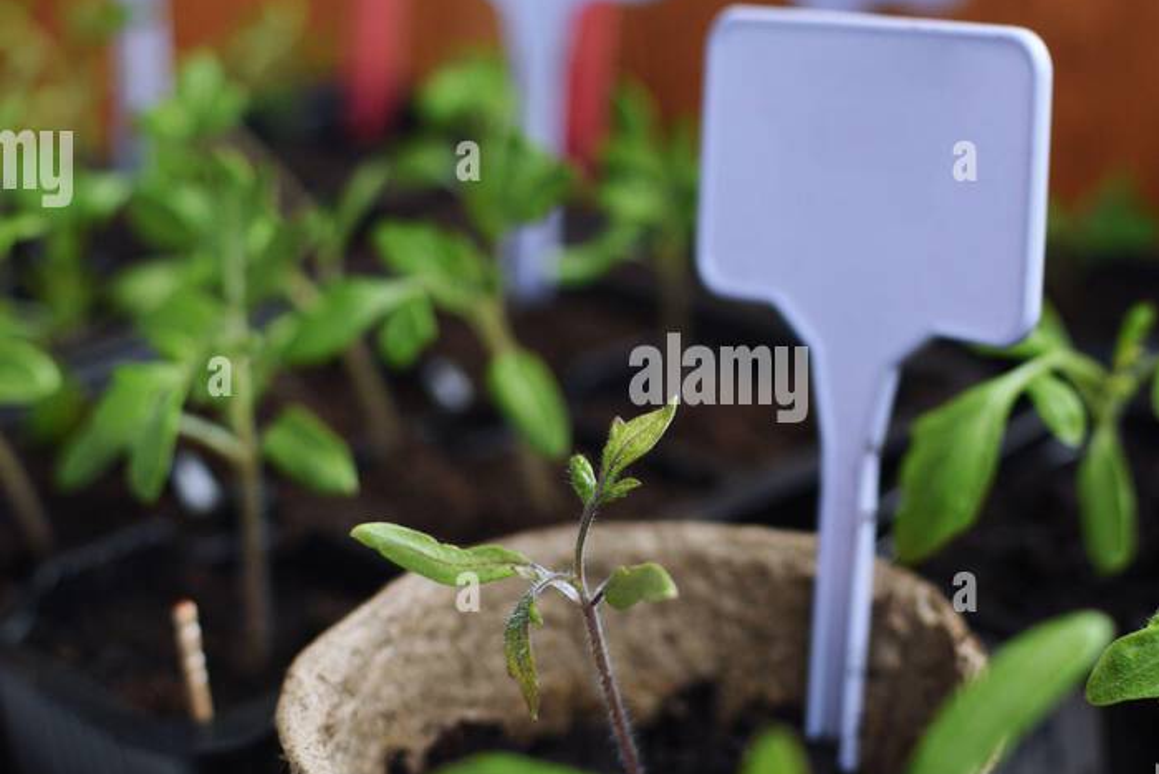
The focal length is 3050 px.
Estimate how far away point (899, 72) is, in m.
0.449
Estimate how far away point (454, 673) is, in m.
0.502
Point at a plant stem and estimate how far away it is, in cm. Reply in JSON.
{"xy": [606, 660], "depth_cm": 42.6}
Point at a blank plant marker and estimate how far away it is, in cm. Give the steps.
Location: (870, 244)
Opposite edges: (843, 763), (884, 17)
Apparent size = √((884 − 843)² + (763 − 17)²) = 747 px
Real size ≈ 11.3 cm
Distance = focal length × real size / apparent size = 3050 × 11.3 / 747 = 46.1 cm
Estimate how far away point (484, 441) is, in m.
0.655
